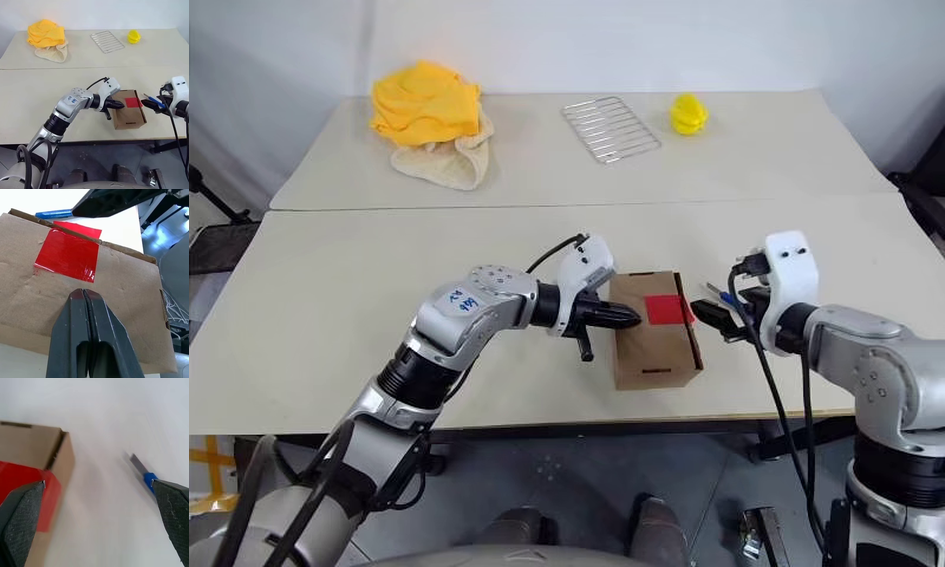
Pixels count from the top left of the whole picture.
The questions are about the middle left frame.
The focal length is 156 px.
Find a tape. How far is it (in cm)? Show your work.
Position in the image: (68, 255)
Opposite edges: (42, 246), (96, 263)
Size in pixels = √((96 − 42)² + (263 − 246)²) = 57 px
Real size ≈ 4.5 cm
Depth = focal length × real size / size in pixels = 156 × 4.5 / 57 = 12.3 cm
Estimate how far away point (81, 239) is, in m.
0.135
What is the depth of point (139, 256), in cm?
14.5
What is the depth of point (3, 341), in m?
0.116
